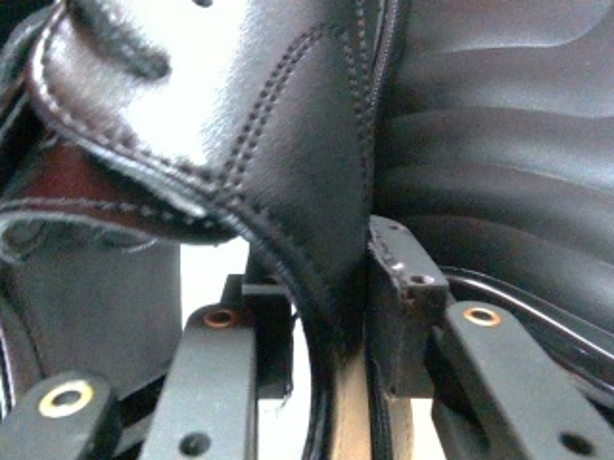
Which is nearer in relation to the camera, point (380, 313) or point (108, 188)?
point (108, 188)

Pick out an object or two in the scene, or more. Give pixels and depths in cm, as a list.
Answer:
- black shoe (271,144): 7.1 cm

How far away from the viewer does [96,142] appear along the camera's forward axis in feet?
0.194

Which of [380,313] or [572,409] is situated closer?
[572,409]

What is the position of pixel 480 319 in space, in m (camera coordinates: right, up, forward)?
(0.030, -0.016, 0.074)

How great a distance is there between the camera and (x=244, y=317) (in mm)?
73

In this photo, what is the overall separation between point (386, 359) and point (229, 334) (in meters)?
0.032

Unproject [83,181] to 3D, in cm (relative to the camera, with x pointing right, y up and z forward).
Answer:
(-3.4, 0.8, 6.3)

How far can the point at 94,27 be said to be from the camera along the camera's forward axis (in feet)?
0.208

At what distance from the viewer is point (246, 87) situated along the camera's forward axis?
0.069 metres

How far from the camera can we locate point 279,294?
0.079m

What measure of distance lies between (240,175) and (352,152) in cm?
3.0

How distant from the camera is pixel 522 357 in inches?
2.52

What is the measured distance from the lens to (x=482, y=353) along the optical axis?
65 millimetres

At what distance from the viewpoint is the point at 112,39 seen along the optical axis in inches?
2.49

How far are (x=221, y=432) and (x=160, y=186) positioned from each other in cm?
3.5

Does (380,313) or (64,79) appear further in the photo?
(380,313)
